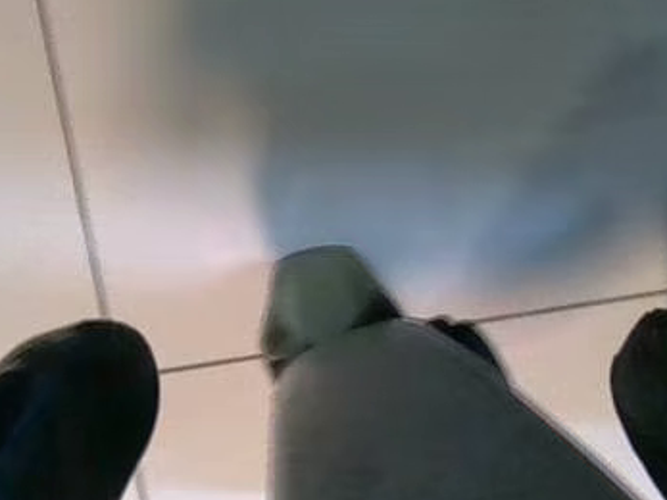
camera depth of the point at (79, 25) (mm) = 595
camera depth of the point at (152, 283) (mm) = 595
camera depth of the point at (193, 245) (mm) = 602
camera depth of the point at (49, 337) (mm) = 92
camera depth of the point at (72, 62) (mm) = 594
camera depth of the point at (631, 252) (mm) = 639
